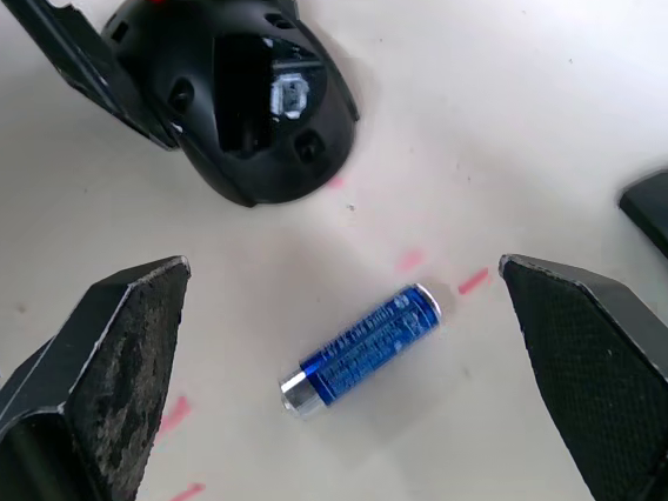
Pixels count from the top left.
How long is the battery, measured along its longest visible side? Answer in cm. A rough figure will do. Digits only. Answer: 5
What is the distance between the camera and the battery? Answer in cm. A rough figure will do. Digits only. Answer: 13
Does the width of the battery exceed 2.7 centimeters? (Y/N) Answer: N.
